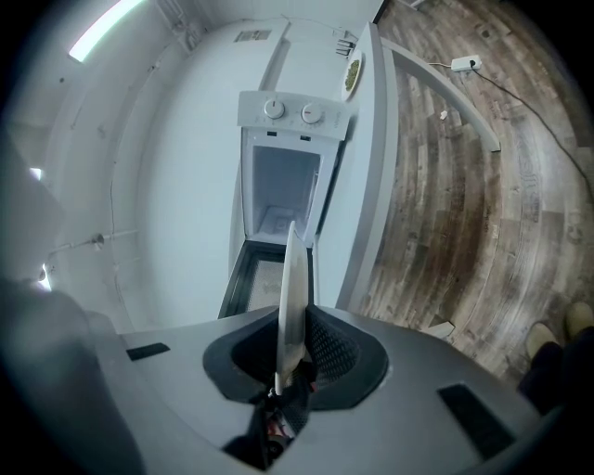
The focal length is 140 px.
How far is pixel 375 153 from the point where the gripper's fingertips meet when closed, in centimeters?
24.8

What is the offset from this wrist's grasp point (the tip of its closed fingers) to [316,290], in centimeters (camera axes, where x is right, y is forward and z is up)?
(5.8, 26.7, -9.5)

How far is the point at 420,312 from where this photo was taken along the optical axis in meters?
0.640

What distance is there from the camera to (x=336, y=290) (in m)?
0.263

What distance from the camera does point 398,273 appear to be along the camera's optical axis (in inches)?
35.86

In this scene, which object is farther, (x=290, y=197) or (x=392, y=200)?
(x=392, y=200)

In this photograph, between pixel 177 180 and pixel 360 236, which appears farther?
pixel 177 180

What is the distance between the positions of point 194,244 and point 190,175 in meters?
0.807

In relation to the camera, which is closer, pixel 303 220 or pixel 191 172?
pixel 303 220

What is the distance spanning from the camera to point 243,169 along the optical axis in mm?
335

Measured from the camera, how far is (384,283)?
1.042 m

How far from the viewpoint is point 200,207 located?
1393 millimetres

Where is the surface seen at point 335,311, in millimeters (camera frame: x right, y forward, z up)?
(28, 94, -54)

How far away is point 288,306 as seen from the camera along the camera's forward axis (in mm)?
91

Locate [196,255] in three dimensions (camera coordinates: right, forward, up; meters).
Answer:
(-1.219, 1.479, -0.218)

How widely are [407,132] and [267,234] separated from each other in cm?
137.4

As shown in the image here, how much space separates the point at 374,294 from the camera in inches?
44.90

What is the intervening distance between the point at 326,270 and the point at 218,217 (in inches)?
57.93

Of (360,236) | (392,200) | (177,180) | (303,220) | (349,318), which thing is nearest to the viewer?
(349,318)

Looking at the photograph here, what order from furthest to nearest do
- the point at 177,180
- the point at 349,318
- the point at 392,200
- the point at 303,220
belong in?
the point at 177,180
the point at 392,200
the point at 303,220
the point at 349,318

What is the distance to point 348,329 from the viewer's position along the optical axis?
0.068m

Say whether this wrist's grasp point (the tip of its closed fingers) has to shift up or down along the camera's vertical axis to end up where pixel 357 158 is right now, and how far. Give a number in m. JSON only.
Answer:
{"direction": "up", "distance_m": 0.203}

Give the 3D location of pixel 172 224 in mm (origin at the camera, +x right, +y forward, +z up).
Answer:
(-1539, 1390, 165)

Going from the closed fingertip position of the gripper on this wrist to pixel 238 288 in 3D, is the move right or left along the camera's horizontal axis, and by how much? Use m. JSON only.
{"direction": "left", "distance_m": 0.151}

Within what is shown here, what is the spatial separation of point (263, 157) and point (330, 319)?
15.19 inches

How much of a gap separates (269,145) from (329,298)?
1.256ft

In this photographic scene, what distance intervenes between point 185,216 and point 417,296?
2.284 metres
